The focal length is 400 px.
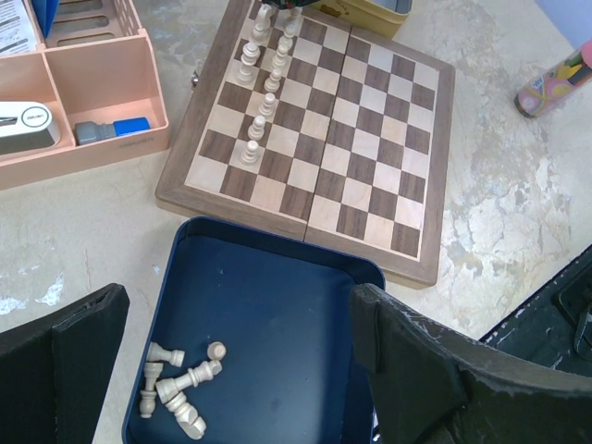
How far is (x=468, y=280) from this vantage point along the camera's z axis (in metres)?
0.449

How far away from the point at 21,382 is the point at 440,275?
1.380ft

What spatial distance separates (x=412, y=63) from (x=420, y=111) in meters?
0.067

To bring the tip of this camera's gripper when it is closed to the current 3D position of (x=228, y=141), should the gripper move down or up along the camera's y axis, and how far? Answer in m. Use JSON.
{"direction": "up", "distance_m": 0.106}

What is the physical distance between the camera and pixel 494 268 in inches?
18.26

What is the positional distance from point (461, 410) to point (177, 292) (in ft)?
1.009

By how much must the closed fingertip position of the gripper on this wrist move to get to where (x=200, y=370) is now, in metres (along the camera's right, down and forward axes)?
(-0.060, 0.096, 0.174)

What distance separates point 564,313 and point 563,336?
2.5 cm

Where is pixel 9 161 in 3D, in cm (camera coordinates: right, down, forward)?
(-23.3, -4.9, 30.3)

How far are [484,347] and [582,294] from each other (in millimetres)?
478

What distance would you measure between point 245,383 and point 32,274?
0.673 ft

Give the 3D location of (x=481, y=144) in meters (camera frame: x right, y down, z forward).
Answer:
(0.232, -0.097, 0.519)

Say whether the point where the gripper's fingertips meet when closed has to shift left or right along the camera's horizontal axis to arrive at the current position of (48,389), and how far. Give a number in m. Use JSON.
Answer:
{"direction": "left", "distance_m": 0.038}

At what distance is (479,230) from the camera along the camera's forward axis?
0.475m

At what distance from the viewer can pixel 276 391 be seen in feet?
1.143

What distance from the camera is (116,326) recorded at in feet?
0.428

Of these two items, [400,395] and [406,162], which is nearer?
[400,395]

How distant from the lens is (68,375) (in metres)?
0.097

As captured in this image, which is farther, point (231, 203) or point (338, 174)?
point (338, 174)

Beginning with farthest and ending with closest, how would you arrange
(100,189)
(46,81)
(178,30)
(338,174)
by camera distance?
(178,30) > (338,174) > (100,189) > (46,81)

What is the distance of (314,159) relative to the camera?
0.408 meters

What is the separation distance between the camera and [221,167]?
1.232 ft

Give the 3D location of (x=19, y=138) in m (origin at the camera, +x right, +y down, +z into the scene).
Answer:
(-0.225, -0.068, 0.304)

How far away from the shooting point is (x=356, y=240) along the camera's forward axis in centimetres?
39.3

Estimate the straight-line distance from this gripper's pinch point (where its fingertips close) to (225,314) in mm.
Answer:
221

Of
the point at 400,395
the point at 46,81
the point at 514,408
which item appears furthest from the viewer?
the point at 46,81
